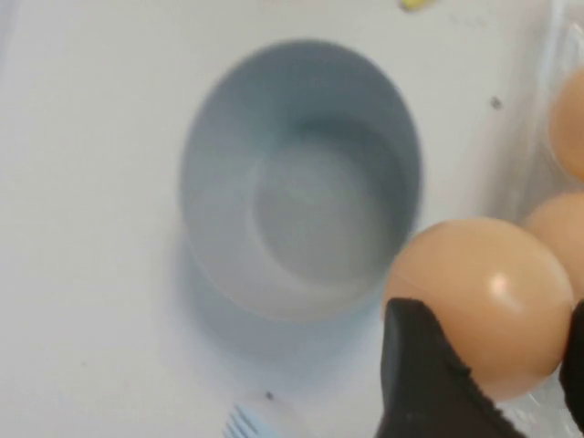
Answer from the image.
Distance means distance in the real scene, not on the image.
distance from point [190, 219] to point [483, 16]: 18.2 cm.
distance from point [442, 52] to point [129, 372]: 27.1 cm.
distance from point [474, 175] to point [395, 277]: 14.7 cm.
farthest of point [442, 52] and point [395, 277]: Point [442, 52].
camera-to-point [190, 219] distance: 29.1 cm.
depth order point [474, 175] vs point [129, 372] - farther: Point [129, 372].
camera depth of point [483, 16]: 28.4 cm.
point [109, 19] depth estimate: 41.9 cm.
